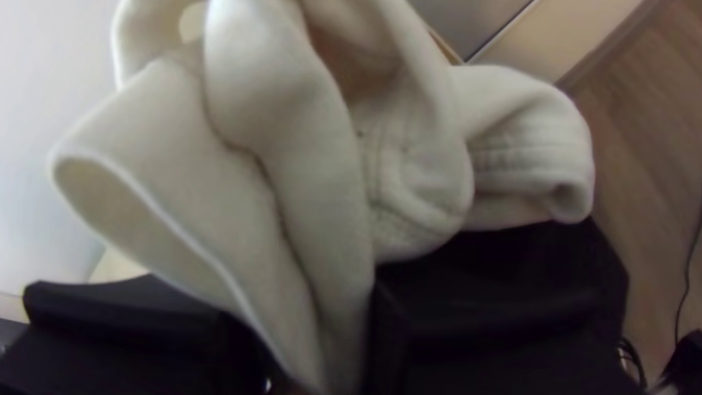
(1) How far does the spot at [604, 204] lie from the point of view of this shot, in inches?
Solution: approx. 28.0 in
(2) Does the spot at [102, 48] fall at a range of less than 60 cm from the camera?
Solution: yes
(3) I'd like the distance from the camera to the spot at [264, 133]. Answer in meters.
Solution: approx. 0.063 m
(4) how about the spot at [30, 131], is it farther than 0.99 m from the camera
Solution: no
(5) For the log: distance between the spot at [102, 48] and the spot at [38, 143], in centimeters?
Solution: approx. 24.1 cm
